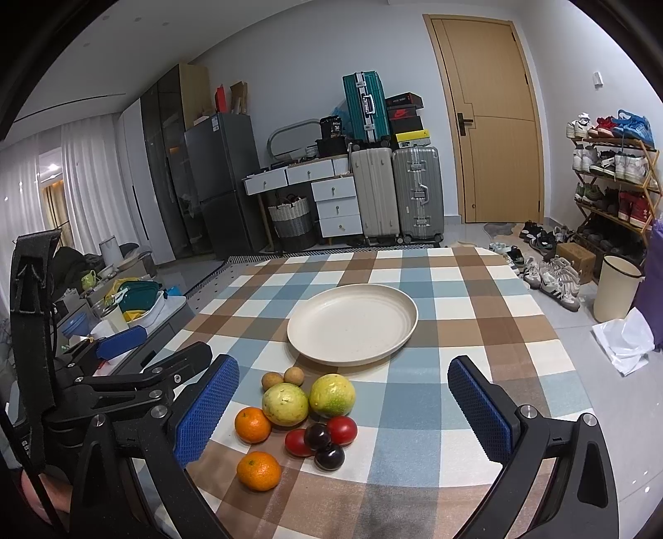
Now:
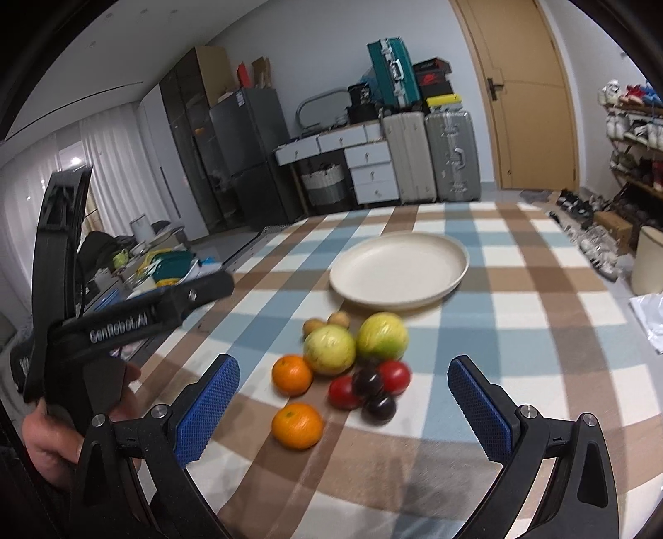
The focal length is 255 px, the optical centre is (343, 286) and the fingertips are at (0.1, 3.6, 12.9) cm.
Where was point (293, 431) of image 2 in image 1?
[255, 476]
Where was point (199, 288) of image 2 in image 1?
[182, 370]
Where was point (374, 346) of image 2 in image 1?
[324, 405]
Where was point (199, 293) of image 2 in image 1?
[183, 375]
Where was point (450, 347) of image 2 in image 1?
[395, 401]
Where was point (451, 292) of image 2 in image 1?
[400, 348]
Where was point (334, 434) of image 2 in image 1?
[291, 478]
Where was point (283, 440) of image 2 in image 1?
[247, 483]
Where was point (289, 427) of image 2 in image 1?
[252, 473]
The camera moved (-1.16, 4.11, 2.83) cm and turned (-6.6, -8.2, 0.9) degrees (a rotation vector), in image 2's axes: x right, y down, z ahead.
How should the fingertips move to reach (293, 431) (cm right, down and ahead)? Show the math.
In image 1: (255, 476)
Lens distortion: too large to triangulate
Estimated depth ≈ 19.4 cm
Right of the camera ≈ -4.4 cm
Down from the camera ≈ 12.7 cm
Offset = (right, down, depth) - fingertips = (-4.4, 12.7, 19.4) - (0.1, 3.6, 12.9) = (-4.5, 9.1, 6.5) cm
Between the fingers? no
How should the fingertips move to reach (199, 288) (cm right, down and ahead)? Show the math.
In image 1: (182, 370)
Lens distortion: too large to triangulate
Estimated depth ≈ 12.6 cm
Right of the camera ≈ -8.0 cm
Down from the camera ≈ 0.1 cm
Offset = (right, down, depth) - fingertips = (-8.0, 0.1, 12.6) - (0.1, 3.6, 12.9) = (-8.1, -3.5, -0.3) cm
Between the fingers? no
